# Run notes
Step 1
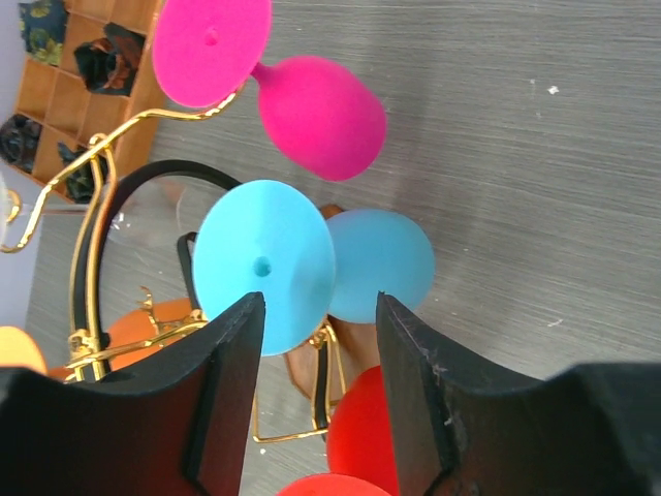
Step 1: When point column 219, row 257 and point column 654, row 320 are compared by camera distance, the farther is point column 654, row 320.
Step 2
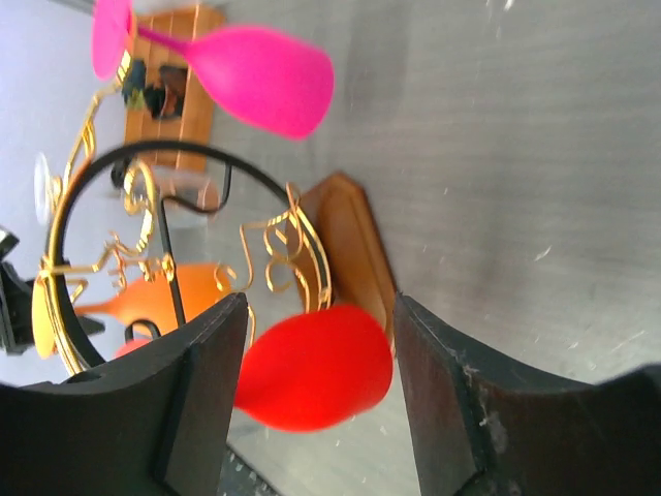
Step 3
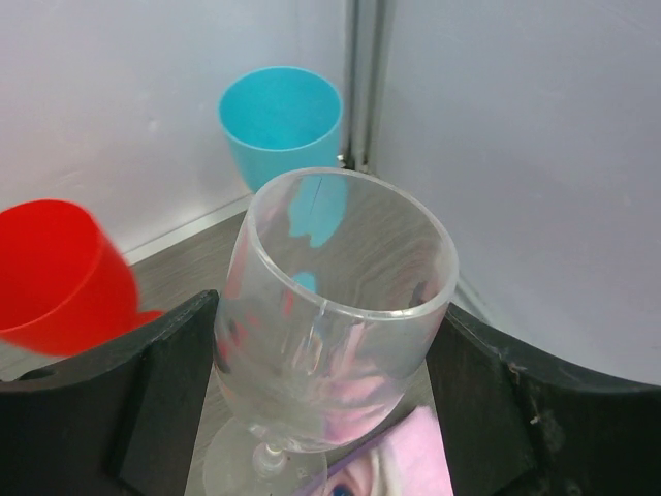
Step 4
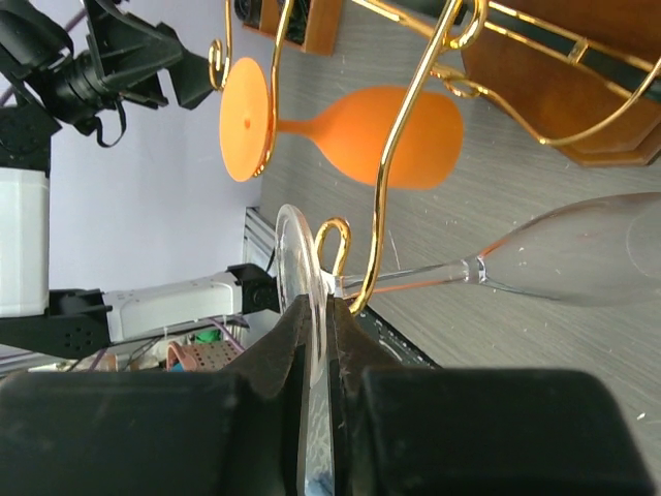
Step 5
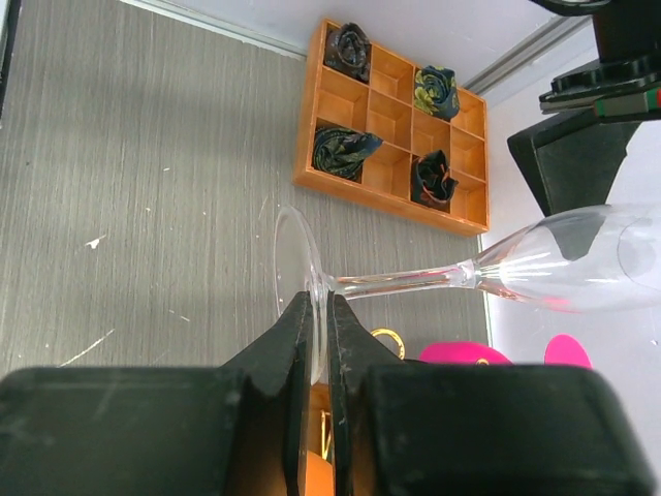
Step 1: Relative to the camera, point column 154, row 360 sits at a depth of eighty-five millimetres.
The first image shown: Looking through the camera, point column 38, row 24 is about five hundred sixty-five millimetres away.
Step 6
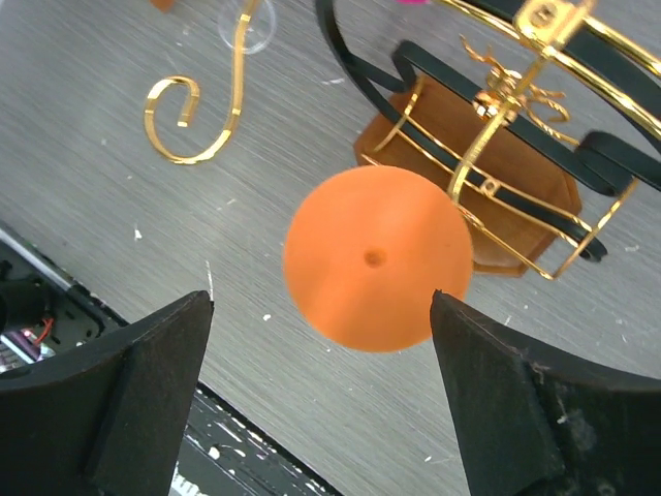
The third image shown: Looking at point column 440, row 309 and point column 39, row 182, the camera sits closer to point column 440, row 309.
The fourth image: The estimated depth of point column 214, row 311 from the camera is six hundred twenty-four millimetres.
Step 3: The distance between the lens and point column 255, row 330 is one hundred nine millimetres.
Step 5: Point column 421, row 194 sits six hundred one millimetres from the camera.
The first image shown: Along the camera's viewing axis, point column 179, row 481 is seventy-one millimetres out.
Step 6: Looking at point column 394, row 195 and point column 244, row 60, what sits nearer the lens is point column 394, row 195.
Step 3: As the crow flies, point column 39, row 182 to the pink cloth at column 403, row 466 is three hundred fifty-two millimetres.
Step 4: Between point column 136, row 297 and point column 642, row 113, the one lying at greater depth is point column 136, row 297.
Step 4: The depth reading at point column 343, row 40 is five hundred ninety-nine millimetres.
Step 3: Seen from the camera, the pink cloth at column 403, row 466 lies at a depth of two hundred eighty-seven millimetres.
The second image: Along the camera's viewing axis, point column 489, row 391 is sixty-three millimetres out.
